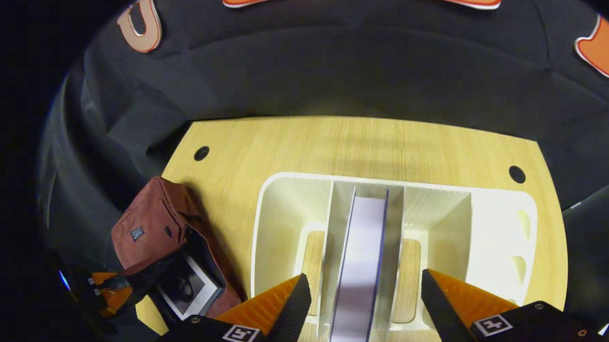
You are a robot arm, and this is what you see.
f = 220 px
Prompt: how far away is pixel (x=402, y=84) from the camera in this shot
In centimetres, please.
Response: 34.1 cm, roughly.

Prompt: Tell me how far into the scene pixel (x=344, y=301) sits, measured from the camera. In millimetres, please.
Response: Its depth is about 117 mm.

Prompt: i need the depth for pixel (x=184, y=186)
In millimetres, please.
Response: It's 475 mm away.

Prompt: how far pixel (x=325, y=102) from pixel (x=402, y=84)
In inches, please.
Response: Somewhere around 7.0 in.

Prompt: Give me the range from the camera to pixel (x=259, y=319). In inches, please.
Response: Somewhere near 3.3 in.

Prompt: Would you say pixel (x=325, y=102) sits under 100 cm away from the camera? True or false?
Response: True

